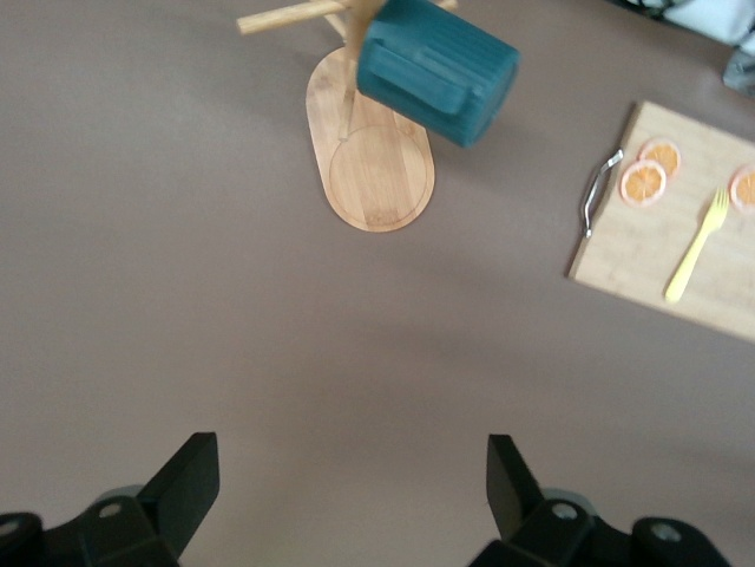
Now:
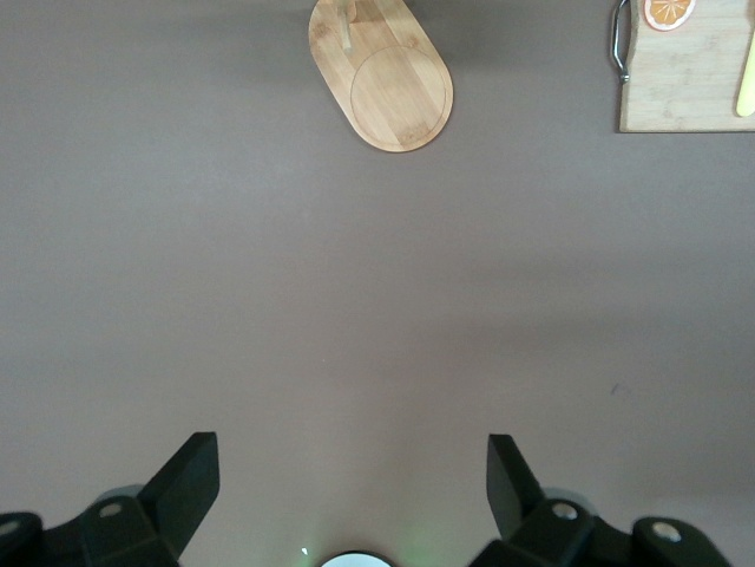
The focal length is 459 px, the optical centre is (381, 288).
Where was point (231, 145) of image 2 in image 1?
[190, 164]
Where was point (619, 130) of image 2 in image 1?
[568, 276]
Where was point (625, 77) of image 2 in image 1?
[588, 232]
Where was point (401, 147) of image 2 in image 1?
[366, 226]
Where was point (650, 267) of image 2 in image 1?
[555, 403]
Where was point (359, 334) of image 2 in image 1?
[266, 391]
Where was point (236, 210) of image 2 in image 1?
[175, 231]
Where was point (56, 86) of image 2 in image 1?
out of view
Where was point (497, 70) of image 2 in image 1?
[479, 184]
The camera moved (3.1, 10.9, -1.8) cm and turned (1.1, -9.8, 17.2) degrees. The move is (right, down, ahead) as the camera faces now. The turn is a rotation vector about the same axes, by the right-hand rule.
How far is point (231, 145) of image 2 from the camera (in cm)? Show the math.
Same point in image 1: (190, 164)
Lens distortion: small
Corrected for the turn = (190, 164) rotated by (-1.1, 9.8, -17.2) degrees = (252, 227)
Shift in y = 227 - 145 = 82 px
Pixels from centre = 227 - 288 = -61 px
Depth = (focal length × move down - pixels from centre × move ahead) / shift = (459 × 10.9 - (-61) × (-1.8)) / 82 = (5003.1 - 109.8) / 82 = 4893.3 / 82 = 59.7 cm
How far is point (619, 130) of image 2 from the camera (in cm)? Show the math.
Same point in image 1: (568, 276)
Lens distortion: small
Corrected for the turn = (568, 276) rotated by (-1.1, 9.8, -17.2) degrees = (654, 212)
Shift in y = 212 - 130 = 82 px
Pixels from centre = 212 - 288 = -76 px
Depth = (focal length × move down - pixels from centre × move ahead) / shift = (459 × 10.9 - (-76) × (-1.8)) / 82 = (5003.1 - 136.8) / 82 = 4866.3 / 82 = 59.3 cm
